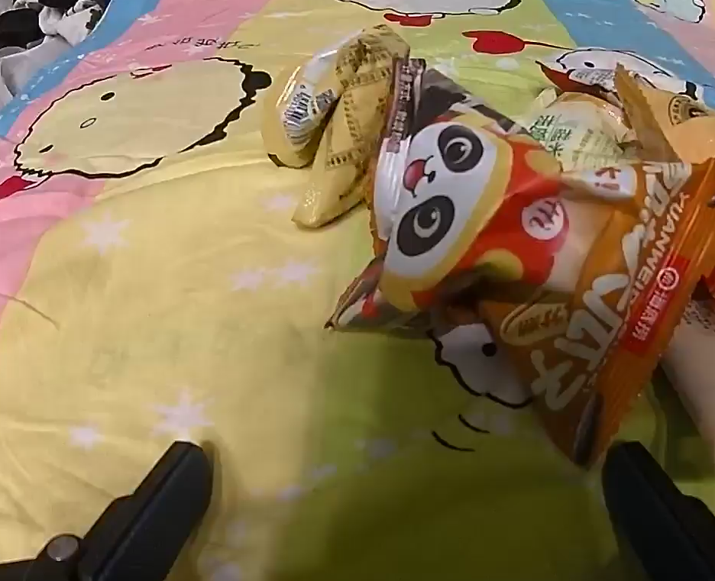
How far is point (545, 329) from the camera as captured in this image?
95mm

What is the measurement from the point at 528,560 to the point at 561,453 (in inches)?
1.08

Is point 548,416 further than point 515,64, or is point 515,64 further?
point 515,64

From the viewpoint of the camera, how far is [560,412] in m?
0.096

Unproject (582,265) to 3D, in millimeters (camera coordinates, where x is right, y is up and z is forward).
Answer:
(46, 6, 88)

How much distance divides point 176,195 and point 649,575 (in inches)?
7.54

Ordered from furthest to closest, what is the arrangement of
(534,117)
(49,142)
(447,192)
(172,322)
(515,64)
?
(515,64) → (49,142) → (534,117) → (172,322) → (447,192)

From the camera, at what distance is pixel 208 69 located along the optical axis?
0.252 metres

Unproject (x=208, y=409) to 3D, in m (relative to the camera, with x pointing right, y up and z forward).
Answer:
(-0.039, -0.030, 0.115)

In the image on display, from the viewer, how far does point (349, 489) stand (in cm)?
9.7

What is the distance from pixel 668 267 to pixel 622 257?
0.013 m

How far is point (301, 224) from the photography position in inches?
6.25

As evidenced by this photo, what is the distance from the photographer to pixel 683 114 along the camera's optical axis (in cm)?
10.6

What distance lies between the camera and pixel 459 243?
9.2cm

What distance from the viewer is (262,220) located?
162 mm

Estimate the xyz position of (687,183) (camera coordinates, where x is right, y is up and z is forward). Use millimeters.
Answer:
(73, 25, 84)

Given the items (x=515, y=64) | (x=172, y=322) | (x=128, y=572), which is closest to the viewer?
(x=128, y=572)

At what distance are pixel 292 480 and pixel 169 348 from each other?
0.055 metres

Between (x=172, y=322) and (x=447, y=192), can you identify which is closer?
(x=447, y=192)

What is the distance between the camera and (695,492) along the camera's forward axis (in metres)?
0.085

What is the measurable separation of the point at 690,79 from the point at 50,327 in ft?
1.278

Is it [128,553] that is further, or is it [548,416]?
[548,416]

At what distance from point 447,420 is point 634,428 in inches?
1.94
